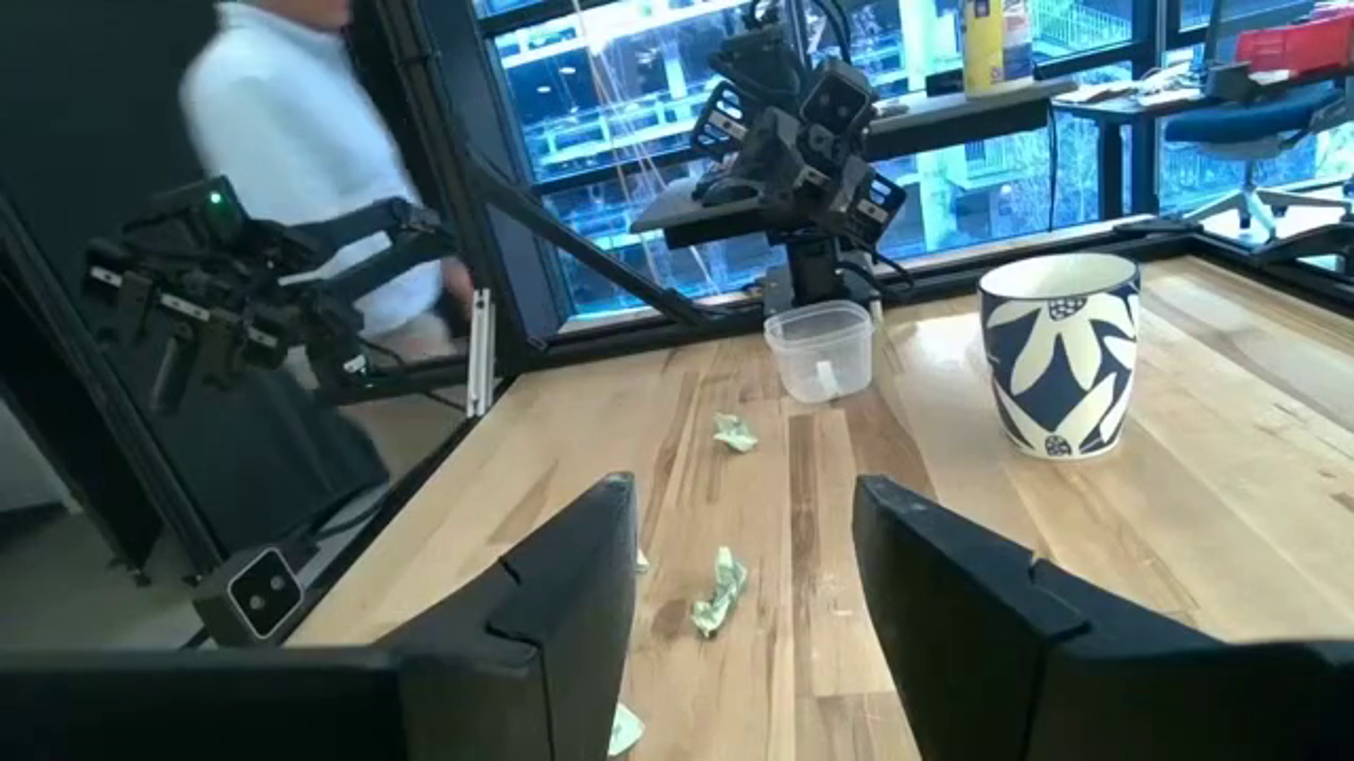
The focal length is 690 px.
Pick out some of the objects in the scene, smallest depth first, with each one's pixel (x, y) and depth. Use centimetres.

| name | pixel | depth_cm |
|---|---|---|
| crumpled green wrapper | [730, 578] | 37.1 |
| white blue floral pot | [1060, 330] | 37.3 |
| clear plastic container | [821, 351] | 53.0 |
| crumpled green wrapper | [733, 430] | 53.2 |
| red case | [1319, 45] | 176.9 |
| blue office chair | [1264, 130] | 188.5 |

